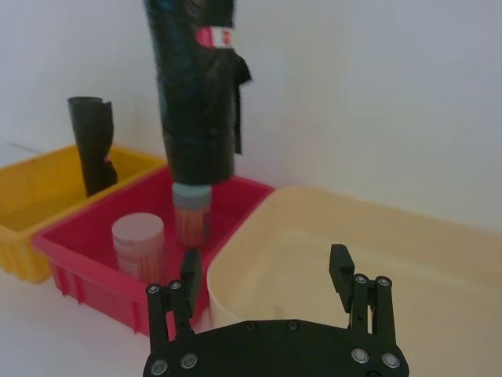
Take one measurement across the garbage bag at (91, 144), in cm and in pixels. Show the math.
Actual size ≈ 4.6 cm
Endpoints: (78, 147), (111, 141)
Size in the image = √((111 - 78)² + (147 - 141)²) = 34 px
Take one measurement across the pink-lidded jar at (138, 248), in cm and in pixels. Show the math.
Actual size ≈ 4.6 cm
Endpoints: (116, 249), (163, 248)
Size in the image = √((163 - 116)² + (249 - 248)²) = 47 px
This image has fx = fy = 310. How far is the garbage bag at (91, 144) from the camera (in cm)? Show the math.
Distance from the camera = focal length × actual size / size in the image = 310 × 4.6 / 34 = 41.9 cm
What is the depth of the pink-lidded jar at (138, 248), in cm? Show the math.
Distance from the camera = focal length × actual size / size in the image = 310 × 4.6 / 47 = 30.3 cm
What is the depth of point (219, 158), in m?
0.207
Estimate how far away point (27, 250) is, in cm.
31.3
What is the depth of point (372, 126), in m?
0.384
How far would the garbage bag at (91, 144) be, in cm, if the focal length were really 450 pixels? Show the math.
Distance from the camera = focal length × actual size / size in the image = 450 × 4.6 / 34 = 60.9 cm
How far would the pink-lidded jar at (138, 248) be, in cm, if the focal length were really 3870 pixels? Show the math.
Distance from the camera = focal length × actual size / size in the image = 3870 × 4.6 / 47 = 378.8 cm
